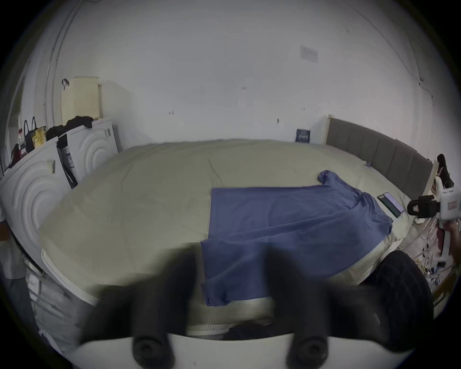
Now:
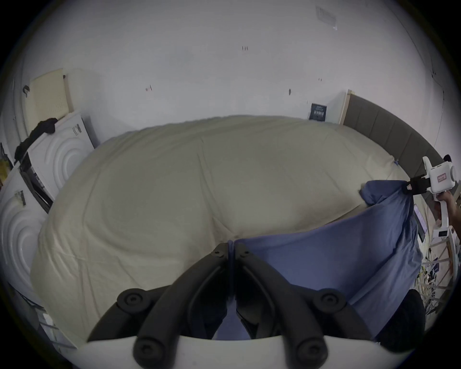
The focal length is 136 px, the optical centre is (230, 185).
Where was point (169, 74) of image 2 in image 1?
[187, 103]
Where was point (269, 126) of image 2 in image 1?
[259, 145]
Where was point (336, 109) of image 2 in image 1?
[319, 132]
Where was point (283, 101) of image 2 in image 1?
[273, 128]
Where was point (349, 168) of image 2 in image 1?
[315, 167]
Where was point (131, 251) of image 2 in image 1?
[164, 196]
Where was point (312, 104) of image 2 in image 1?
[297, 130]
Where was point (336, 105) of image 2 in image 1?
[318, 128]
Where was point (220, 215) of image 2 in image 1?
[221, 181]
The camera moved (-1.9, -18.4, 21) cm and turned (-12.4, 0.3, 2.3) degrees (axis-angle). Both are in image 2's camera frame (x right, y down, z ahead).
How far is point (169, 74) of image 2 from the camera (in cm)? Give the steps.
Same point in image 1: (187, 103)
Lens distortion: too large to triangulate
Estimated depth: about 61.6 cm
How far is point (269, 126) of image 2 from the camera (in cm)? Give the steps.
Same point in image 1: (259, 145)
Lens distortion: too large to triangulate
Estimated depth: about 66.4 cm
